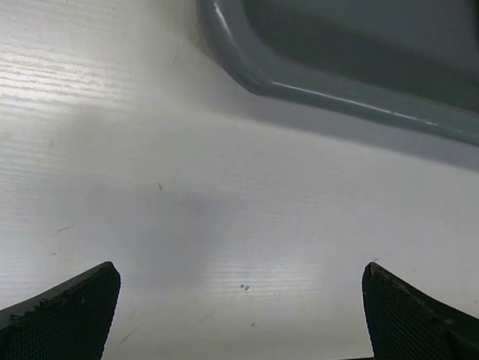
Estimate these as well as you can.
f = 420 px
Question: Is the tray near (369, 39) to your left, gripper-wise?
Answer: No.

Question: Does the TCP fall short of the tray after 70 centimeters along its heading?
Answer: No.

